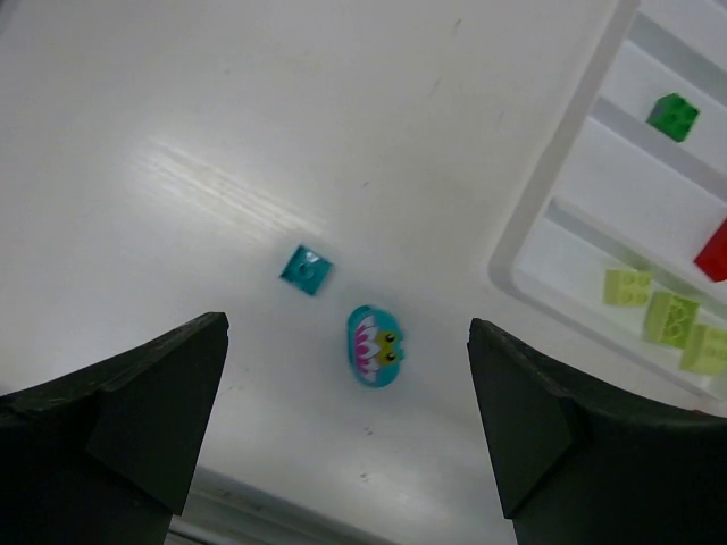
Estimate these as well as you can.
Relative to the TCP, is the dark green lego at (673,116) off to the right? Yes.
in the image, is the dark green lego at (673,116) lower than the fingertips No.
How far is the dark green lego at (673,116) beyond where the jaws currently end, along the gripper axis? 28.2 centimeters.
